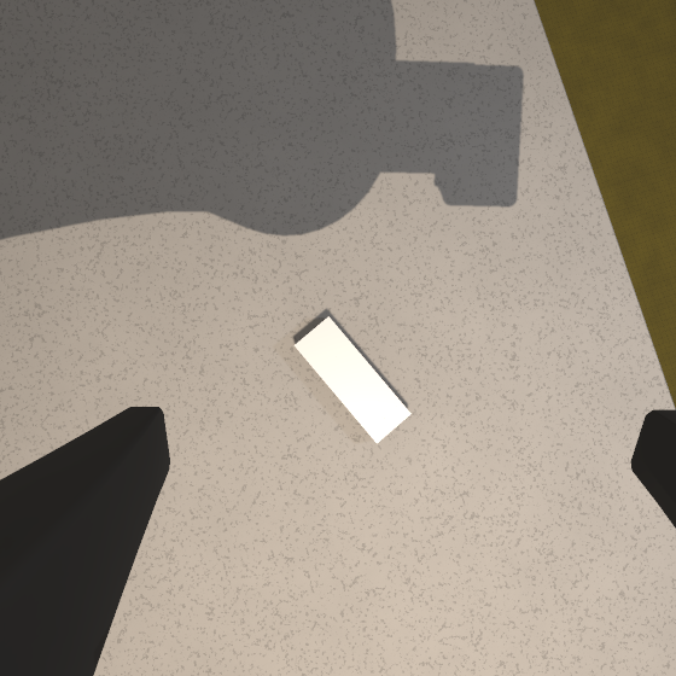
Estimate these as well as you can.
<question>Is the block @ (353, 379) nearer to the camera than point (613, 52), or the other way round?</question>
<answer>The block @ (353, 379) sits closer.</answer>
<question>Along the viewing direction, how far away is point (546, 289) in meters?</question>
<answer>Roughly 0.367 metres.</answer>
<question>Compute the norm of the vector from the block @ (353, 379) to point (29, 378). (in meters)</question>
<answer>It comes to 0.238 metres.</answer>
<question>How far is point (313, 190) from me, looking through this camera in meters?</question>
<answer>0.367 metres, roughly.</answer>
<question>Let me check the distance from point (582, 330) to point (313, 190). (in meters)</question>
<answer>Somewhere around 0.230 metres.</answer>
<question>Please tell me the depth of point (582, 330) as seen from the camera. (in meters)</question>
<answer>0.366 metres from the camera.</answer>
